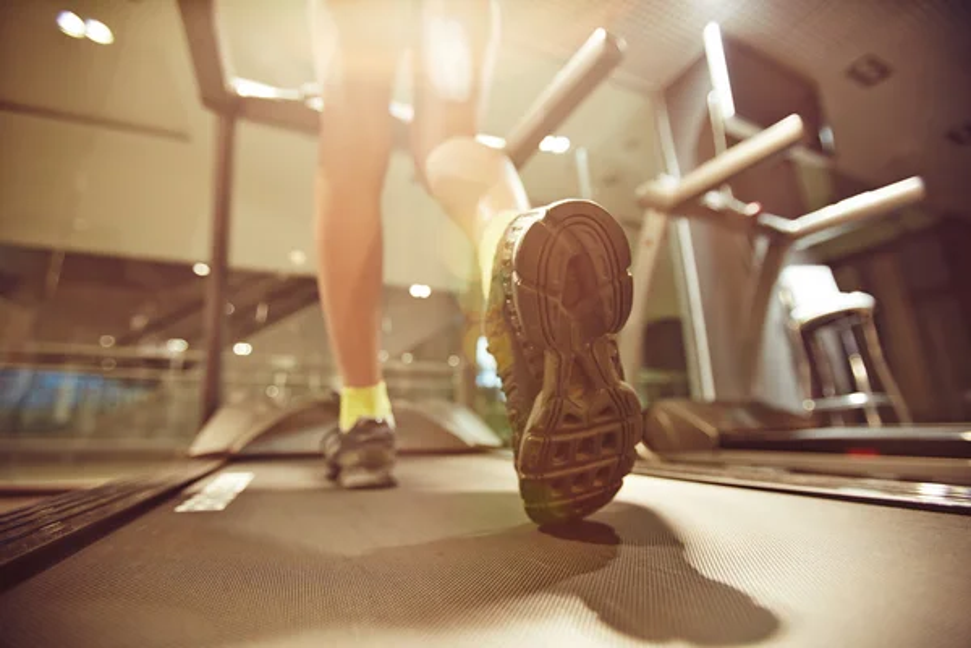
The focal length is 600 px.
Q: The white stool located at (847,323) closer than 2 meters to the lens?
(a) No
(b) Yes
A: a
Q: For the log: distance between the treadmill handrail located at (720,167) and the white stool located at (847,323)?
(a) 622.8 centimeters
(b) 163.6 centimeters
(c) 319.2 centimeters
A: b
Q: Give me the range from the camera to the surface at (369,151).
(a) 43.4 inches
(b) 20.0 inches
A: a
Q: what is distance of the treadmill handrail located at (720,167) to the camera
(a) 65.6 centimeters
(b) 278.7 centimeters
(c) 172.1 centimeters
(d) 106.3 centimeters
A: c
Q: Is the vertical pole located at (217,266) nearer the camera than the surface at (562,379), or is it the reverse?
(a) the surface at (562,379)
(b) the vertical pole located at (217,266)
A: a
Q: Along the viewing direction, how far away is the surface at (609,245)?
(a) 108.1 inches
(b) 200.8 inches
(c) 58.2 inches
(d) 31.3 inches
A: d
